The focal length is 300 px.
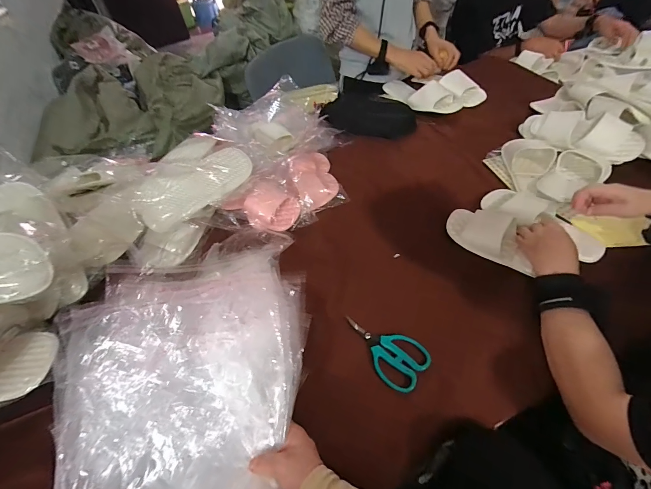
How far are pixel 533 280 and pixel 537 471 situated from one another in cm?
29.1

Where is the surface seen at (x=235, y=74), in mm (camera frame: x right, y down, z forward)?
(-575, -1090, 1895)

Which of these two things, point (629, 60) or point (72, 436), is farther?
point (629, 60)

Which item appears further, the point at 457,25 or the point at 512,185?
the point at 457,25

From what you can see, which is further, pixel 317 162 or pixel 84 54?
pixel 84 54

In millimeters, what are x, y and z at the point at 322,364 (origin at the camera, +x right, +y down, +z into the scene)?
(-4, 198, 491)

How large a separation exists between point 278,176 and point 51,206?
50.7 centimetres

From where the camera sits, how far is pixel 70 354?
16.02 inches

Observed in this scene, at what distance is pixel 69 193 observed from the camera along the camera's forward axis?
0.700 m

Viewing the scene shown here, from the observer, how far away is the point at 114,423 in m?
0.376

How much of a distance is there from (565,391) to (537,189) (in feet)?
1.470

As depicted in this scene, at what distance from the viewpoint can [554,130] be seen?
762 mm

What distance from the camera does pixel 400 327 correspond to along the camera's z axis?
0.518 meters

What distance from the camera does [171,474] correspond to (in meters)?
0.365

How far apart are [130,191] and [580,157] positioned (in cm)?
105.9

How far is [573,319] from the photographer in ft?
1.481

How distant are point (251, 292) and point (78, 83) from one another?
71.39 inches

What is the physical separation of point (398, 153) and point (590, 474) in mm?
821

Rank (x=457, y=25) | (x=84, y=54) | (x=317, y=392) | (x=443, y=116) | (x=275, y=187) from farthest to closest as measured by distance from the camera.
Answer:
(x=84, y=54) > (x=457, y=25) > (x=443, y=116) > (x=275, y=187) > (x=317, y=392)

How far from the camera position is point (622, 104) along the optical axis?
0.697 meters

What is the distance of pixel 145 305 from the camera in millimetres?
437

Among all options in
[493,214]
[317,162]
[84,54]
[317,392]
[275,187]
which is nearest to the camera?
[317,392]

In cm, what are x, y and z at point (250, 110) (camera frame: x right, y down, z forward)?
(-26.0, -46.5, 102.6)
